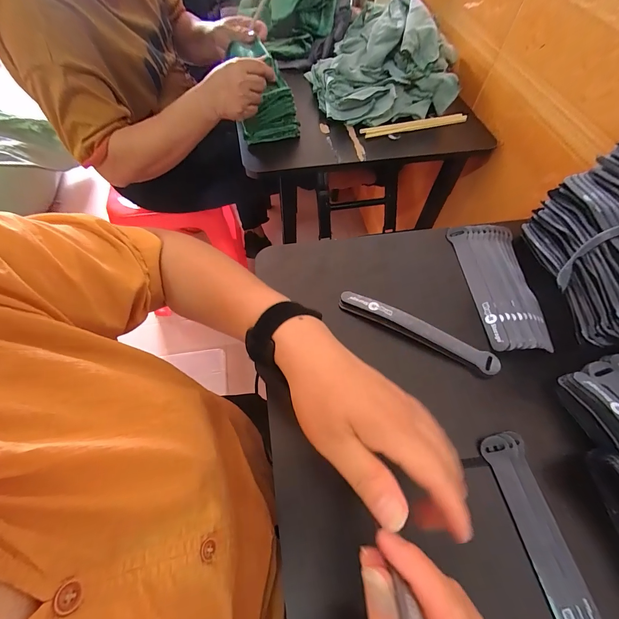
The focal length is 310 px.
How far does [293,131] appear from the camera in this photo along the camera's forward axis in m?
0.568

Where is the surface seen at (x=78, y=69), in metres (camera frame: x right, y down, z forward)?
(-0.345, -0.358, 0.456)

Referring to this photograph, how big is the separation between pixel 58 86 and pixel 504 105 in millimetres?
753

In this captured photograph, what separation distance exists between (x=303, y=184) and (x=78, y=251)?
767 millimetres

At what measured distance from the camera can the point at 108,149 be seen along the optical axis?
517 mm

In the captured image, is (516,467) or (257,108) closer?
(516,467)

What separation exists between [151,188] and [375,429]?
2.516ft

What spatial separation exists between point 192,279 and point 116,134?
39.2 cm

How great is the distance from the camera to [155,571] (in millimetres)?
187

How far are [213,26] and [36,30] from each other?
30.7cm

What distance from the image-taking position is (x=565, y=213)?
15.10 inches

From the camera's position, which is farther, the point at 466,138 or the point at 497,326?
the point at 466,138

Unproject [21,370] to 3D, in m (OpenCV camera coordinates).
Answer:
(-0.166, 0.035, 0.176)

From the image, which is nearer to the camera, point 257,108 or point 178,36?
point 257,108

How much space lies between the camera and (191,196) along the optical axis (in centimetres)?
77.2

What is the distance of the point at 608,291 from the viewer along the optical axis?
0.330 m

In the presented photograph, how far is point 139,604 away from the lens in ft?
0.567

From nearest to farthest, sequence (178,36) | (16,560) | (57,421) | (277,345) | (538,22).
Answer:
(16,560), (57,421), (277,345), (538,22), (178,36)

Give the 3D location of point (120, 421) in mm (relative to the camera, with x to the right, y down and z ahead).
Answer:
(-129, 76, 207)

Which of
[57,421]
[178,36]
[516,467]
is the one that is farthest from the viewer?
[178,36]

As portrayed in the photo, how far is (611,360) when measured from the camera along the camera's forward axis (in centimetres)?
33.1

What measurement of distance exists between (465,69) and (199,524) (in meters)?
0.950

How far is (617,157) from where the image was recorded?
0.337 m
